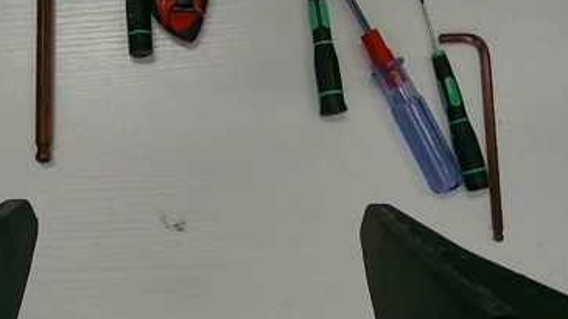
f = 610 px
> For someone behind the camera facing the same way, is the hex key at <47, 28> on their left-hand side?
Yes.
> To get rid of the hex key at <47, 28> with a single half-width crop, which side should I cut away, right or left?
Left.
